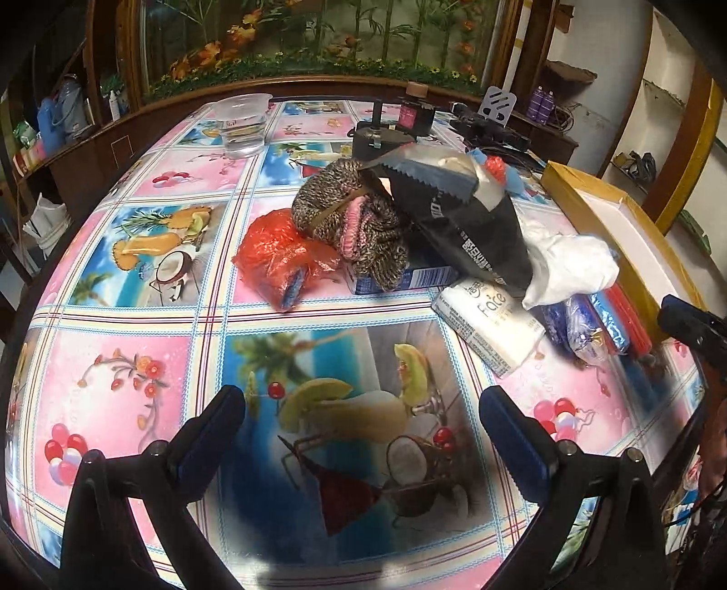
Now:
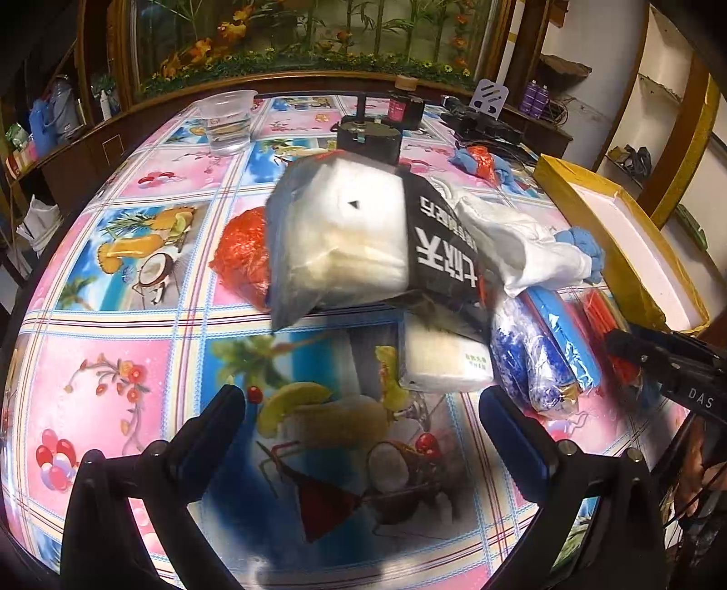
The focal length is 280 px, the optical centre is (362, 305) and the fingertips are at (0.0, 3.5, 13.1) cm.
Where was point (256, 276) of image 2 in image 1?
[276, 277]
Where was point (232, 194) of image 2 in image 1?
[249, 196]
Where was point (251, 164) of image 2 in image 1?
[267, 166]
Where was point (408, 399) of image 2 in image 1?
[426, 395]
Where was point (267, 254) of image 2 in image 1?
[289, 256]
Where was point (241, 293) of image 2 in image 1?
[261, 292]
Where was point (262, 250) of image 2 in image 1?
[284, 252]
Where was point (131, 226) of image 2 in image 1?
[147, 224]
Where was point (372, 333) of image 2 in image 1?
[391, 332]
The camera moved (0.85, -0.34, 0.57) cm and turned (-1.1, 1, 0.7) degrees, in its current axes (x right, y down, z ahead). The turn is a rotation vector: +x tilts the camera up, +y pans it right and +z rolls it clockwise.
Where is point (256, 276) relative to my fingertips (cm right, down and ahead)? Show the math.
Match in image 1: (276, 277)
Lens distortion: too large to triangulate
Estimated depth ≈ 13.9 cm
Right of the camera ≈ -5.5 cm
Down from the camera ≈ -1.5 cm
Offset = (right, down, depth) − fingertips = (-5.5, -1.5, 13.9) − (0.0, 3.5, 13.1) = (-5.5, -5.0, 0.8) cm
Between the fingers? no
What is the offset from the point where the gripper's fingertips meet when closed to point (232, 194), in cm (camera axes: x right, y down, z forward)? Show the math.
Match in image 1: (249, 196)
Lens distortion: too large to triangulate
Estimated depth ≈ 22.8 cm
Right of the camera ≈ -12.2 cm
Down from the camera ≈ -10.4 cm
Offset = (right, down, depth) − fingertips = (-12.2, -10.4, 22.8) − (0.0, 3.5, 13.1) = (-12.2, -13.9, 9.7) cm
Between the fingers? no
